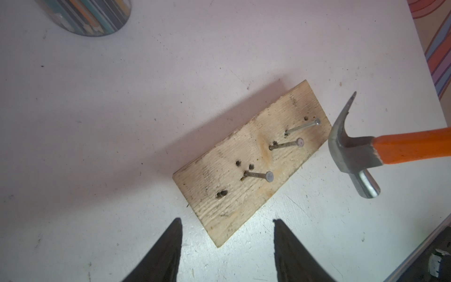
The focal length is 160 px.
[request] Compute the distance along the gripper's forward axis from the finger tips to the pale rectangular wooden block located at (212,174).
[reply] 6.3cm.
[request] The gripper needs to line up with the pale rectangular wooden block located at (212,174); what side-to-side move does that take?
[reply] Close to 1.4cm to the left.
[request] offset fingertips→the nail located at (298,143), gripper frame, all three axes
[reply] 7.6cm to the right, 0.9cm up and 8.4cm forward to reach the nail located at (298,143).
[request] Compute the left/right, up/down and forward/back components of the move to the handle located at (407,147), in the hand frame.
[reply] 15.8cm to the right, 2.0cm up and 5.7cm forward to reach the handle located at (407,147).
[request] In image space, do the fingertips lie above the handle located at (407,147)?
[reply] No.
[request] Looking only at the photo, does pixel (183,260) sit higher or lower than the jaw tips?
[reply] Pixel (183,260) is lower in the photo.
